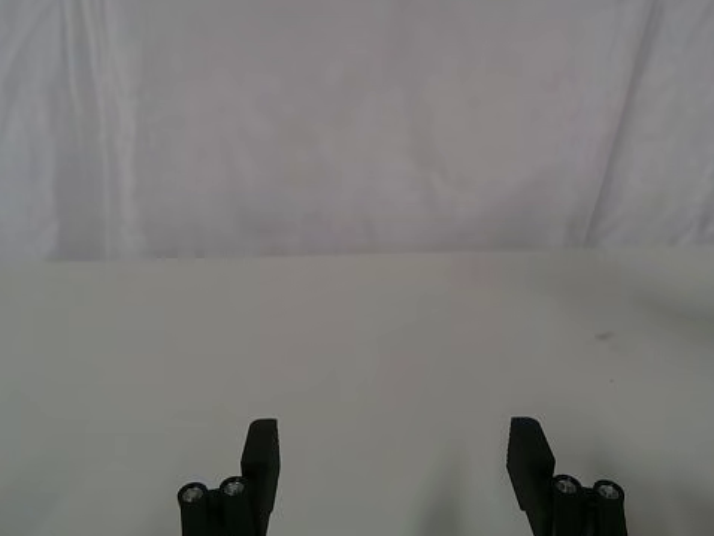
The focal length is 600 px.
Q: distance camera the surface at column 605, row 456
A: approximately 36 cm
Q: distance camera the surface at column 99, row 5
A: approximately 49 cm
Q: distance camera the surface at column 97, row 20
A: approximately 50 cm
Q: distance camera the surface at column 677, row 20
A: approximately 55 cm
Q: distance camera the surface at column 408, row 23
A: approximately 53 cm
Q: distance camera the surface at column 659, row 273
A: approximately 57 cm
